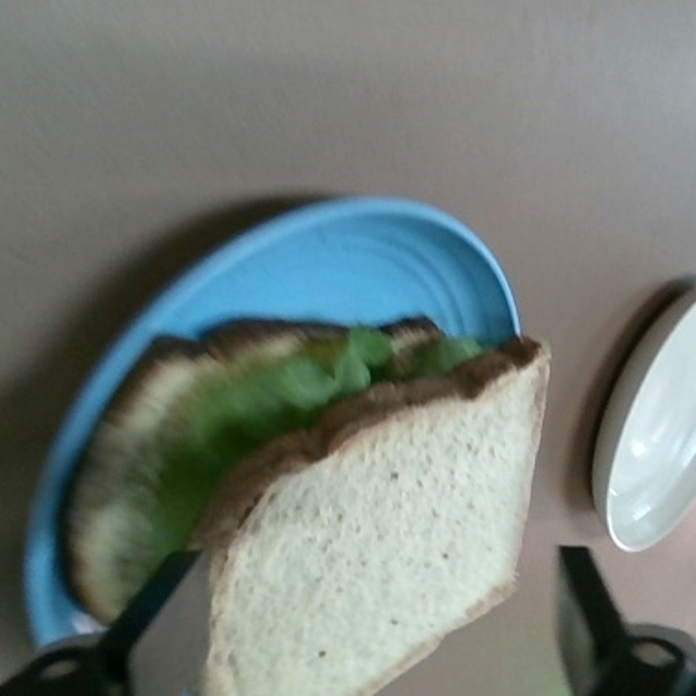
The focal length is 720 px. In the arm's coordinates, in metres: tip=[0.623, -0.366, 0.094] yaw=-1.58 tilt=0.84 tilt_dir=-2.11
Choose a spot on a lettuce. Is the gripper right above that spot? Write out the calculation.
Lettuce: at (276, 408)
Where the gripper would land: (290, 496)
Error right in the picture ≈ 0.017 m
Error up in the picture ≈ 0.005 m
Picture right, in the arm's axes = (cos(yaw), sin(yaw)) = (cos(-1.58), sin(-1.58)) = (-0.009, -1.000)
Picture up, in the arm's axes = (-sin(yaw), cos(yaw)) = (1.000, -0.009)
Move = error right * picture right + error up * picture up = 0.017 * (-0.009, -1.000) + 0.005 * (1.000, -0.009) = (0.005, -0.017) m
Goal = tip + move = (0.623, -0.366) + (0.005, -0.017) = (0.628, -0.383) m
Length of the move = sqrt(0.005^2 + (-0.017)^2) = 0.018 m
Lined up (within 0.02 m)? 0.018 < 0.02, so yes
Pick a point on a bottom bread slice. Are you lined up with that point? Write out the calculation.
Bottom bread slice: at (110, 482)
Where the gripper would land: (290, 496)
Error right in the picture ≈ -0.032 m
Error up in the picture ≈ 0.002 m
Picture right, in the arm's axes = (cos(yaw), sin(yaw)) = (cos(-1.58), sin(-1.58)) = (-0.009, -1.000)
Picture up, in the arm's axes = (-sin(yaw), cos(yaw)) = (1.000, -0.009)
Move = error right * picture right + error up * picture up = -0.032 * (-0.009, -1.000) + 0.002 * (1.000, -0.009) = (0.002, 0.032) m
Goal = tip + move = (0.623, -0.366) + (0.002, 0.032) = (0.625, -0.334) m
Length of the move = sqrt(0.002^2 + 0.032^2) = 0.032 m
Lined up (within 0.02 m)? 0.032 >= 0.02, so no
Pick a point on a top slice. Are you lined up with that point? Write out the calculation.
Top slice: at (387, 539)
Where the gripper would land: (290, 496)
Error right in the picture ≈ 0.029 m
Error up in the picture ≈ -0.036 m
Picture right, in the arm's axes = (cos(yaw), sin(yaw)) = (cos(-1.58), sin(-1.58)) = (-0.009, -1.000)
Picture up, in the arm's axes = (-sin(yaw), cos(yaw)) = (1.000, -0.009)
Move = error right * picture right + error up * picture up = 0.029 * (-0.009, -1.000) + (-0.036) * (1.000, -0.009) = (-0.036, -0.029) m
Goal = tip + move = (0.623, -0.366) + (-0.036, -0.029) = (0.587, -0.395) m
Length of the move = sqrt((-0.036)^2 + (-0.029)^2) = 0.046 m
Lined up (within 0.02 m)? 0.046 >= 0.02, so no
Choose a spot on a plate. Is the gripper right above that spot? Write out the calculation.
Plate: at (350, 250)
Where the gripper would land: (290, 496)
Error right in the picture ≈ 0.068 m
Error up in the picture ≈ 0.033 m
Picture right, in the arm's axes = (cos(yaw), sin(yaw)) = (cos(-1.58), sin(-1.58)) = (-0.009, -1.000)
Picture up, in the arm's axes = (-sin(yaw), cos(yaw)) = (1.000, -0.009)
Move = error right * picture right + error up * picture up = 0.068 * (-0.009, -1.000) + 0.033 * (1.000, -0.009) = (0.032, -0.068) m
Goal = tip + move = (0.623, -0.366) + (0.032, -0.068) = (0.655, -0.434) m
Length of the move = sqrt(0.032^2 + (-0.068)^2) = 0.075 m
Lined up (within 0.02 m)? 0.075 >= 0.02, so no
